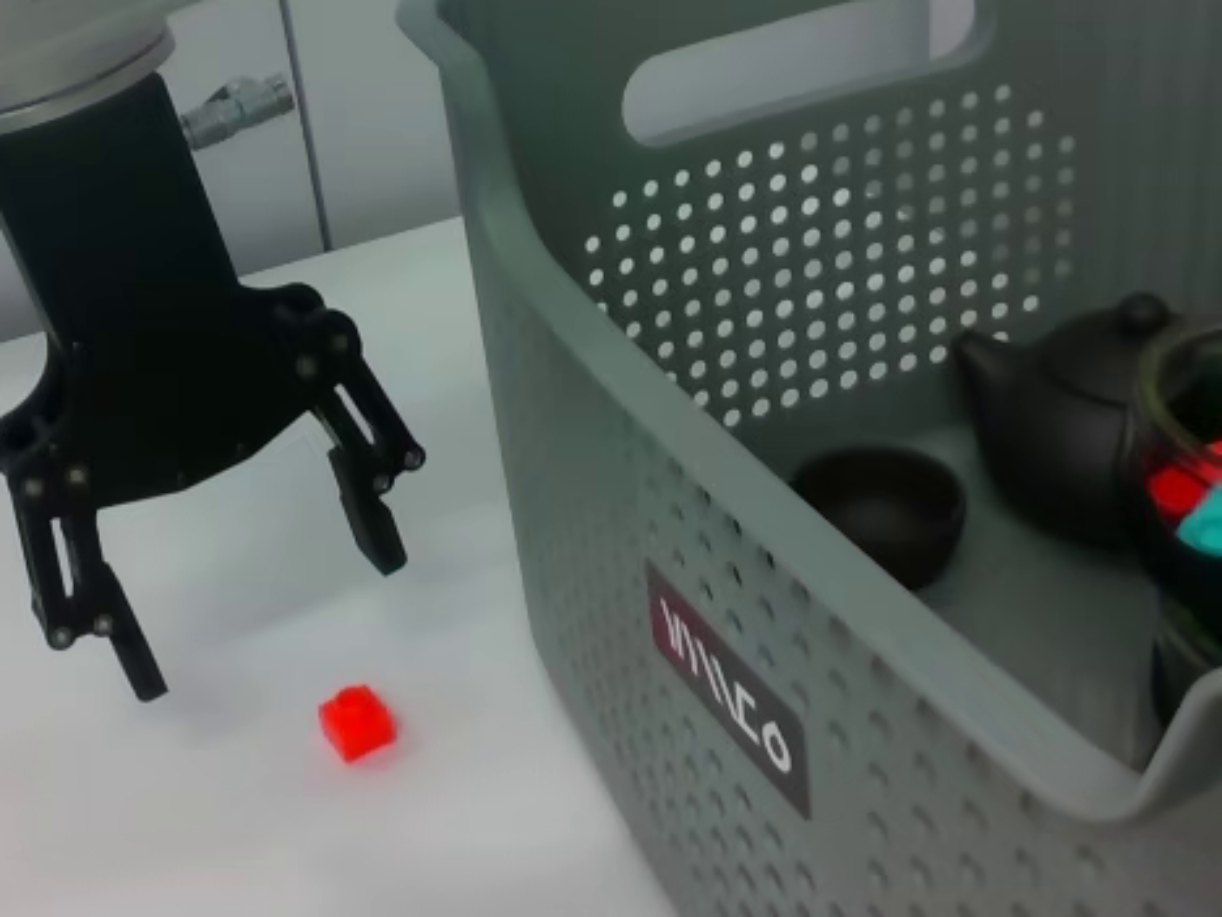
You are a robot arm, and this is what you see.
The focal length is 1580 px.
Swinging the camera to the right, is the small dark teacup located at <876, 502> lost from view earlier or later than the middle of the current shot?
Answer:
later
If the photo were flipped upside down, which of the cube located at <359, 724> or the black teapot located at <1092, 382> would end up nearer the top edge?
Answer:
the cube
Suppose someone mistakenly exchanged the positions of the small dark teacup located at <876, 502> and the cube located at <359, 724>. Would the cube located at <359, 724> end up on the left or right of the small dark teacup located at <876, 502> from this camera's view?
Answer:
right
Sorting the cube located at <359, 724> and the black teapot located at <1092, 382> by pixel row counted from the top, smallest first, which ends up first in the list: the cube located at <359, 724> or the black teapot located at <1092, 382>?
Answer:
the black teapot
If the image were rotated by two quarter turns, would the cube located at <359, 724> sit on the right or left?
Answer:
right
